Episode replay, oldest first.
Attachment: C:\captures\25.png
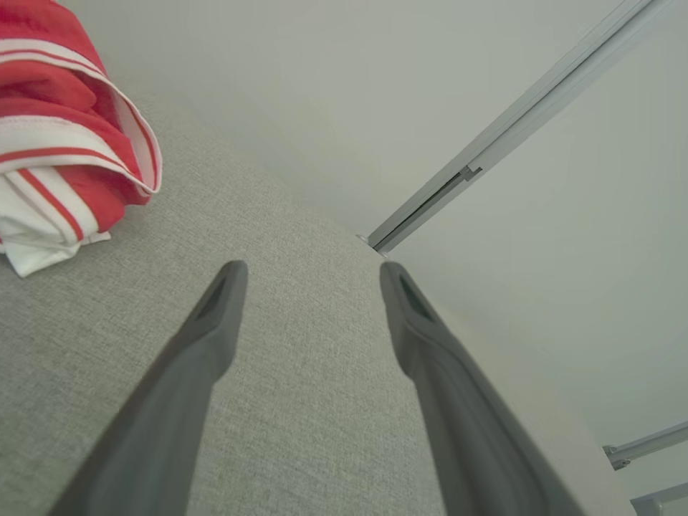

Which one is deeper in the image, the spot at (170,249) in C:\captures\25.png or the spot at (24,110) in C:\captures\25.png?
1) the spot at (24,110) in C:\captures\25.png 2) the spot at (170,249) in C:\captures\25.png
2
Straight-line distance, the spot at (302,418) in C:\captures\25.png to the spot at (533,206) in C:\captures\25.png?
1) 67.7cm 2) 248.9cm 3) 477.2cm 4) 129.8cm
1
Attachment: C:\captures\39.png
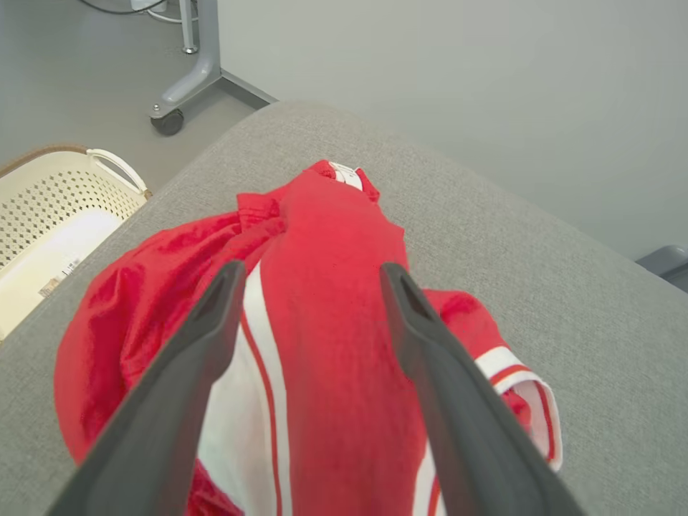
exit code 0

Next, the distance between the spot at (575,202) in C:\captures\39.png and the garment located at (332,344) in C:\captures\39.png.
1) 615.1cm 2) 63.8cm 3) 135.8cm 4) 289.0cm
2
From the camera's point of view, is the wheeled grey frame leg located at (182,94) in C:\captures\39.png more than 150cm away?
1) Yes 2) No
2
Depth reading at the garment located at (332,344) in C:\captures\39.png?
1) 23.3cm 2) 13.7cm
2
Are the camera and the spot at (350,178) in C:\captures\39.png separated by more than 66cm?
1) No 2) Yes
1
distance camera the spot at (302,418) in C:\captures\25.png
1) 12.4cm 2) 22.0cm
2
